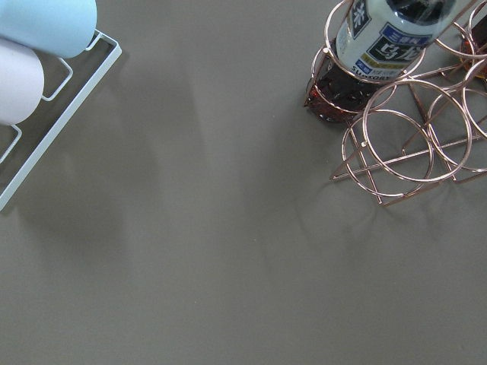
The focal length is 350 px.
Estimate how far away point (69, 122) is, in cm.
43.2
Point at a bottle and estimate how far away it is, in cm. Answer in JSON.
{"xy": [384, 34], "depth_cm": 25.7}
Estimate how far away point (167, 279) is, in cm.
37.7
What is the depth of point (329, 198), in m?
0.38
